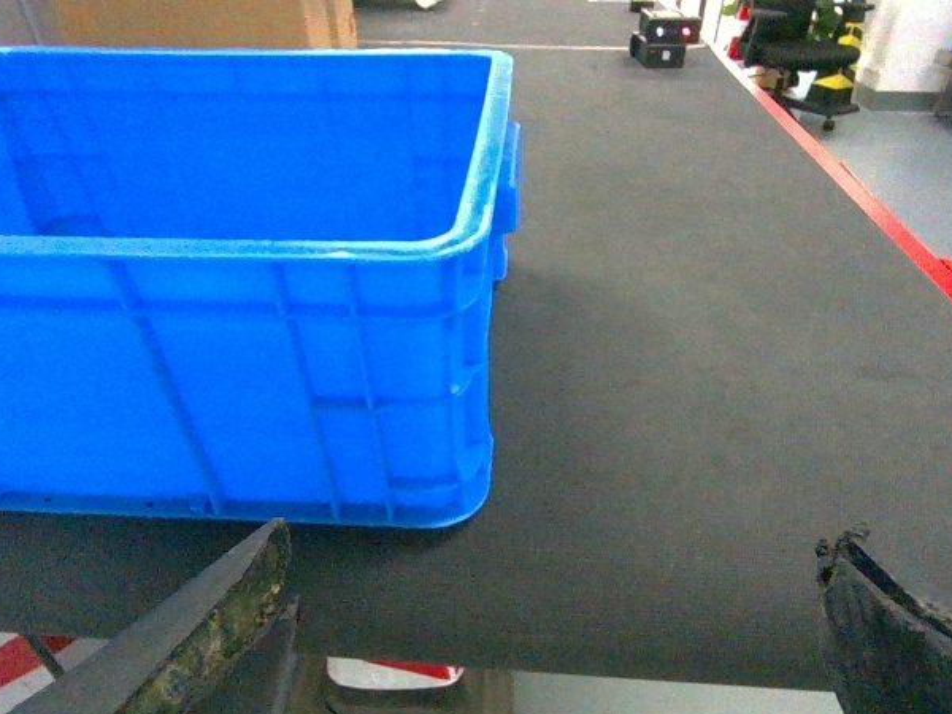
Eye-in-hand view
Prompt: Which way, and how far, should the hand shift sideways to be centered on the box at 237,270? (Unit: cm)
Response: From here, 10.8cm left.

Prompt: If the hand keeps moving straight where it points, how far until the fingertips are level with the box at 237,270? (Unit: cm)
Response: Roughly 15.1cm ahead of the tips.

